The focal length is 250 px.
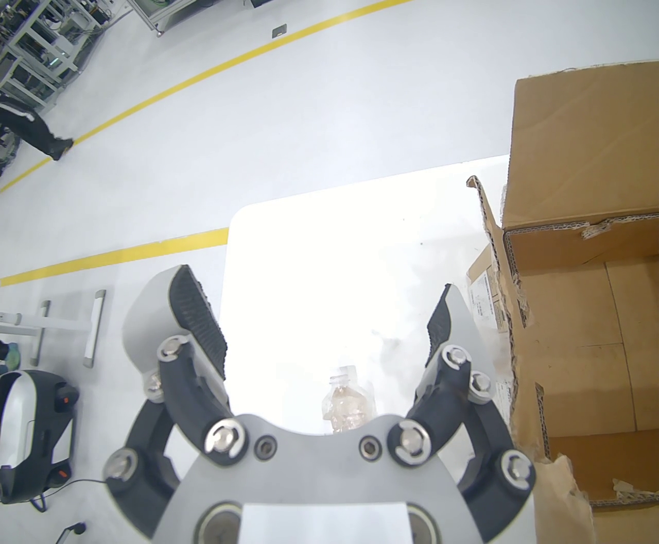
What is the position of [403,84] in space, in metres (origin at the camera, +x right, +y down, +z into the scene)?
(0.432, -0.997, 1.247)

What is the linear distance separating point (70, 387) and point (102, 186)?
1.49m

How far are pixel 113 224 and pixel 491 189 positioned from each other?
2.20m

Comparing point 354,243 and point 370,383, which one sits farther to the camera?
point 354,243

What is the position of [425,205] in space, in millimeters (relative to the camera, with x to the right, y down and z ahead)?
(180, -119, 422)

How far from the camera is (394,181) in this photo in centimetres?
45.1

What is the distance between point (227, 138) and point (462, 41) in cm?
143.6

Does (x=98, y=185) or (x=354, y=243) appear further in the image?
(x=98, y=185)

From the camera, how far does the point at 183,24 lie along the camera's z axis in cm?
218.4

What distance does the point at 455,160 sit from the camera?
106.8cm

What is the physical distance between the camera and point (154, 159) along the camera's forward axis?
68.17 inches

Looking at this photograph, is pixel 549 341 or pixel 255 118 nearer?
pixel 549 341

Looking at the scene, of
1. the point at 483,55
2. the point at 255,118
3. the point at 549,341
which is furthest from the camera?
the point at 255,118

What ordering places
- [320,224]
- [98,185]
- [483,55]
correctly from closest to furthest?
[320,224], [483,55], [98,185]

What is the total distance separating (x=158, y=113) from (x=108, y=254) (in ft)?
3.92

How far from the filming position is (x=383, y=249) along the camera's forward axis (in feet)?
1.40

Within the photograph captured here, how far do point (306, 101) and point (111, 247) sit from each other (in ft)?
5.26

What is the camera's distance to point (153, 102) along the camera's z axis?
1.95m

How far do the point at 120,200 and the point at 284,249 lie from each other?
76.57 inches

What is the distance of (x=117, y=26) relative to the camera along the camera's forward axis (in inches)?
111.55

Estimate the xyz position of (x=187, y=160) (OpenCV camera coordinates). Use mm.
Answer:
(-896, -763, 1613)

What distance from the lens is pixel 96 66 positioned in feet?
8.73

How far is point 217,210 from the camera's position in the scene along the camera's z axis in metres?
1.42
